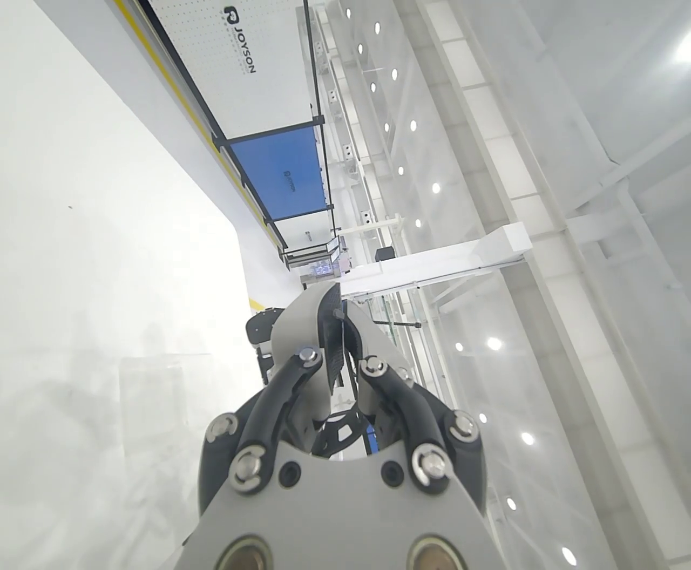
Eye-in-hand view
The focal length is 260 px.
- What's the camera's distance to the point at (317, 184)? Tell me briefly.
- The point at (317, 184) appears at a camera distance of 3006 mm.
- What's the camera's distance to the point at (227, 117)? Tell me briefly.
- The point at (227, 117) appears at a camera distance of 2106 mm.
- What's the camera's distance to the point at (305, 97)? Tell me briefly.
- The point at (305, 97) appears at a camera distance of 2064 mm.
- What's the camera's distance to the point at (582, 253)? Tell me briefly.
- The point at (582, 253) appears at a camera distance of 2359 mm.
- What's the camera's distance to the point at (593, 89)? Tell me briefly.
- The point at (593, 89) appears at a camera distance of 1903 mm.
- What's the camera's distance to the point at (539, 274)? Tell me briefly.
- The point at (539, 274) appears at a camera distance of 2393 mm.
